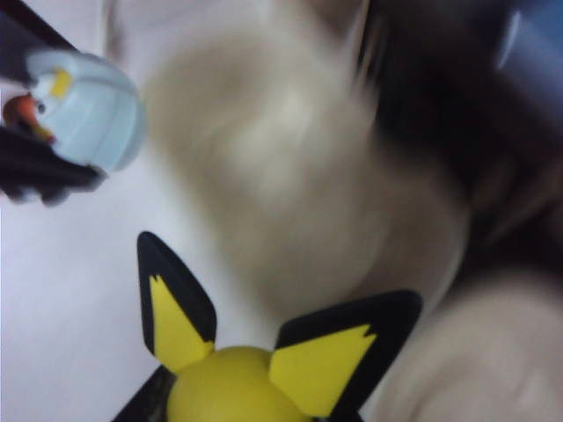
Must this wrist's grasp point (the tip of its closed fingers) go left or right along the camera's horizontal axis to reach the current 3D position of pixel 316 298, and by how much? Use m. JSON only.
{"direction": "right", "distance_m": 0.026}

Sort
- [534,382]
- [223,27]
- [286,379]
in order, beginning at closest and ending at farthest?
1. [286,379]
2. [534,382]
3. [223,27]

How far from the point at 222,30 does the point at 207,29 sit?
0.011 metres

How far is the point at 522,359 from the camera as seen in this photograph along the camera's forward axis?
180mm

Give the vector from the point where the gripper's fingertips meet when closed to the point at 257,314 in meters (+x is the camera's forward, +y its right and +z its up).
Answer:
(0.129, -0.007, -0.022)

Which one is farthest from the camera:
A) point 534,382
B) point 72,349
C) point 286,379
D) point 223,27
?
point 223,27

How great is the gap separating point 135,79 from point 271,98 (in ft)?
0.331

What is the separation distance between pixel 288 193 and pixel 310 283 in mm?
57

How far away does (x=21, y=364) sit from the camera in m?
0.220

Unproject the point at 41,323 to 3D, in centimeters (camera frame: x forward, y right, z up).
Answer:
(22.8, -13.9, -6.5)

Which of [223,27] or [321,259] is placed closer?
[321,259]

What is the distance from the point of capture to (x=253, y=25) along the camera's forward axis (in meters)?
0.298

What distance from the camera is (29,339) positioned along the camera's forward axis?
0.737 ft

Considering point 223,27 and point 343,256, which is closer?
point 343,256

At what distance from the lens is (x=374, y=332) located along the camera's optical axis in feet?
0.261

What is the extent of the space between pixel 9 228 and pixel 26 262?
27 mm

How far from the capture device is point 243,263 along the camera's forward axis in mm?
235

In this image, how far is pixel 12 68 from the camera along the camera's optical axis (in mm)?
133

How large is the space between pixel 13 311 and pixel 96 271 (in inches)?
1.99

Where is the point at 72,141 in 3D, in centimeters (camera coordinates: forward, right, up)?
(12.4, -6.6, 2.1)

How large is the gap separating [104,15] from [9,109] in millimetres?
232

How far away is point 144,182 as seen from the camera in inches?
10.12

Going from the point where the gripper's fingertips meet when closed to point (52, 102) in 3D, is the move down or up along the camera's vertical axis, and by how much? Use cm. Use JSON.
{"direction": "up", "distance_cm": 6.9}

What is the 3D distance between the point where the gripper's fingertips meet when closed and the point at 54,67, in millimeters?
109

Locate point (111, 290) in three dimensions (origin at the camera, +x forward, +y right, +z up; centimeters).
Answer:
(23.3, -10.2, -4.7)

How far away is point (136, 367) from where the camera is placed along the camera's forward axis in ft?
0.713

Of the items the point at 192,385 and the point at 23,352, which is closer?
the point at 192,385
